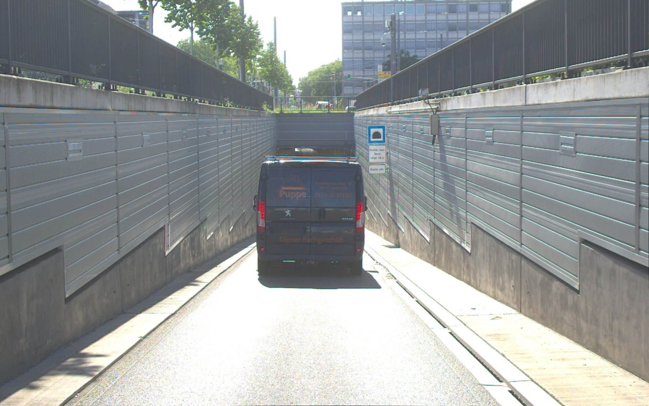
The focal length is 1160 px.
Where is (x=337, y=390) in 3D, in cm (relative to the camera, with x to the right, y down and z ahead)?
(12, 150, 915)

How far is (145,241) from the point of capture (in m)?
15.2

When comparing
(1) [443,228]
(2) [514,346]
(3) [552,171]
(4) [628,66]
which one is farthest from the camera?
(1) [443,228]

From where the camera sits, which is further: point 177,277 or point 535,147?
point 177,277

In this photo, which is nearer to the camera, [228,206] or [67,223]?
[67,223]

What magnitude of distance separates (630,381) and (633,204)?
140cm

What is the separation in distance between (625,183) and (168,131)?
31.2ft

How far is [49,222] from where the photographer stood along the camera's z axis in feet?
32.7

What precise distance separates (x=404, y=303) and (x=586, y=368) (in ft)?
22.2

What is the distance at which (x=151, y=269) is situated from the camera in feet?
52.1

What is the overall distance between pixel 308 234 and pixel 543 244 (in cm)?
817

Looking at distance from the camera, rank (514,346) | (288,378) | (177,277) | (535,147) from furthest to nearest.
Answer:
(177,277) → (535,147) → (514,346) → (288,378)

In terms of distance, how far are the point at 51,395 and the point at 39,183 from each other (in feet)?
6.51

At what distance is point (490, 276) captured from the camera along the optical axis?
17.1m

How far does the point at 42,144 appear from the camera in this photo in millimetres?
9750

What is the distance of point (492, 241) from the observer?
55.5 ft

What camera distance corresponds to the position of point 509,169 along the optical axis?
15.5m

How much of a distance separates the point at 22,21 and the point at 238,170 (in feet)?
74.0

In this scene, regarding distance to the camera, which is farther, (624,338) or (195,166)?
(195,166)

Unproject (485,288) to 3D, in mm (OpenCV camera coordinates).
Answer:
(2511, 1374, 17839)

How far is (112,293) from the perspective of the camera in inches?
505

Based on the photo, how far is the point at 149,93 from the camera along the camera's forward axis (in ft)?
57.1

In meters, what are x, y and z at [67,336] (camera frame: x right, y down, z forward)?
(-2.33, 1.25, 10.58)
